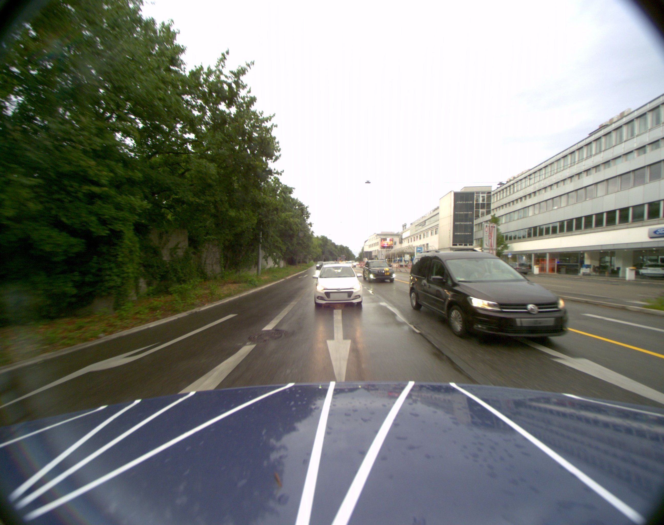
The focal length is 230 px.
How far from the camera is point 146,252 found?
10.2m

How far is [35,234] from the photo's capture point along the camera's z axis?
5.07 metres

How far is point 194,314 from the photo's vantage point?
8269 millimetres

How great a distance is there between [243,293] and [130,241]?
5.96 m

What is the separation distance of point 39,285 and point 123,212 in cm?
243

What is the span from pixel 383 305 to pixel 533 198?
42400mm

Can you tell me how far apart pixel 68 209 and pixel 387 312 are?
8.83 metres

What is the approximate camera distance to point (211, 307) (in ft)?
29.8

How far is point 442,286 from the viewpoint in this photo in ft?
17.6

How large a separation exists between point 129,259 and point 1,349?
320 centimetres

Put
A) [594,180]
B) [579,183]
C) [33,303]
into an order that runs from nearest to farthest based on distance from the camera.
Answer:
[33,303] → [594,180] → [579,183]

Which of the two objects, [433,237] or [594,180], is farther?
[433,237]

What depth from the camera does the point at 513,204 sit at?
4820cm

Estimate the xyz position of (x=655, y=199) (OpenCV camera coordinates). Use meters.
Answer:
(28.70, -5.83, 20.75)

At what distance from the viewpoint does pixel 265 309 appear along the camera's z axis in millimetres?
8836

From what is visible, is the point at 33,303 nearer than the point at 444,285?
No

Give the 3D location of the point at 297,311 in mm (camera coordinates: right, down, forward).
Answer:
(-1231, 1610, 8039)

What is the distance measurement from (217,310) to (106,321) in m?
3.33

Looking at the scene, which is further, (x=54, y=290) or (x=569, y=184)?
(x=569, y=184)

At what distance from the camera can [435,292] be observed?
18.1 feet

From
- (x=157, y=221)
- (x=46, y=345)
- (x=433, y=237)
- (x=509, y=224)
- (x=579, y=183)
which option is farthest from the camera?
(x=433, y=237)

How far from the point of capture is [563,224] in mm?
32759

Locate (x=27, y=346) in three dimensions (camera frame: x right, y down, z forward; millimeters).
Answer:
(-6450, 1706, 4924)
